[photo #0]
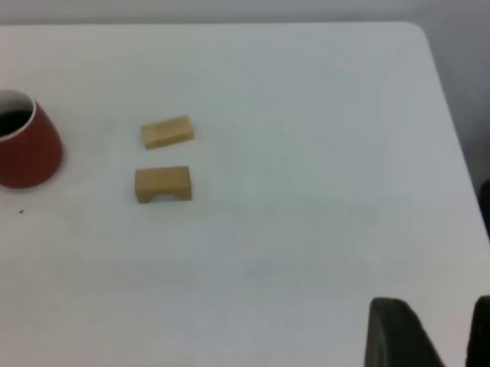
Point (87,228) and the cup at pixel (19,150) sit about 108 millimeters from each other.
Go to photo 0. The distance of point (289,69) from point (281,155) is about 155 millimeters.
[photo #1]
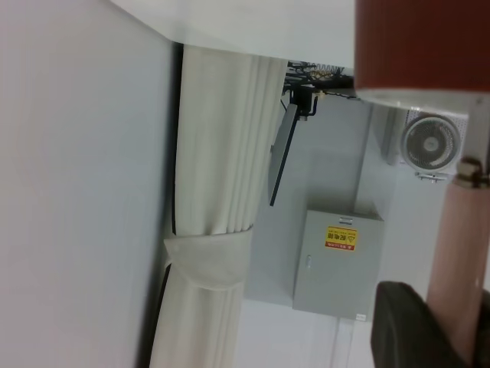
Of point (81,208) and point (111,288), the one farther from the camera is point (111,288).
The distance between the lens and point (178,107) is 799 millimeters.
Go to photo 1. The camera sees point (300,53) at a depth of 614 millimeters.
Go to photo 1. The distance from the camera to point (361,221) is 2642 millimeters.
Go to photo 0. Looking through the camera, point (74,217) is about 574 millimeters away.
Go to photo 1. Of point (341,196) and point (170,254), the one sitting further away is point (341,196).
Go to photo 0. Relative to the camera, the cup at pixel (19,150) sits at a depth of 545 millimeters.
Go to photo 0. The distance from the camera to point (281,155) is 632 millimeters.
